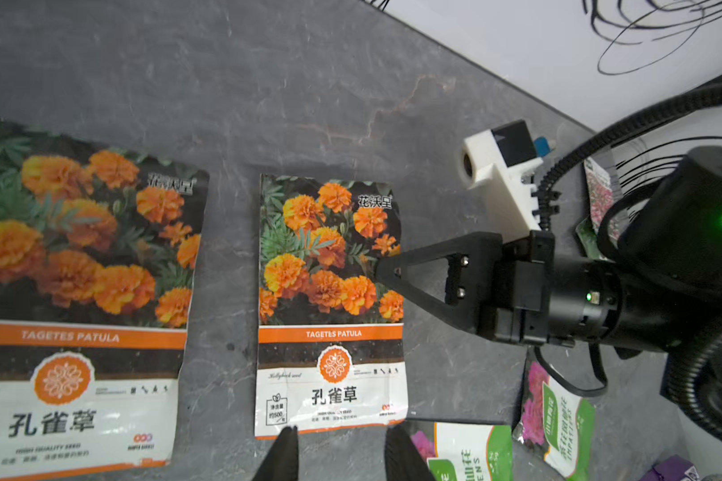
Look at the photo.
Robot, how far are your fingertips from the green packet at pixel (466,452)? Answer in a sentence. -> Right now, the green packet at pixel (466,452) is 0.249 m from the gripper tips.
